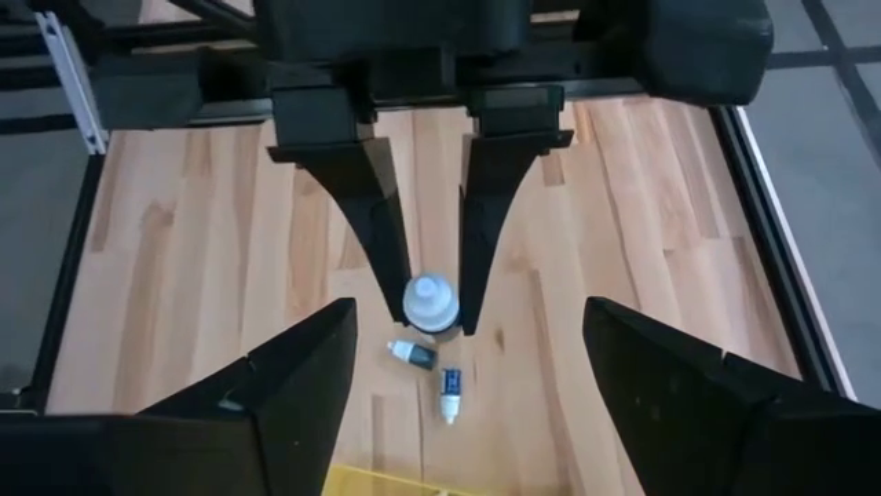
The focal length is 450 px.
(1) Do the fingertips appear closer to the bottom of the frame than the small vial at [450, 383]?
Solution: no
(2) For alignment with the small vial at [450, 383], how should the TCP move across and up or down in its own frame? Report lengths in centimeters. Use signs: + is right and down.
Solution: 0.1, 20.6
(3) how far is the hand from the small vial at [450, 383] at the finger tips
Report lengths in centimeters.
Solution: 31.8
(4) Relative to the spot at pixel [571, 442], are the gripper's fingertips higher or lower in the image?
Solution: higher
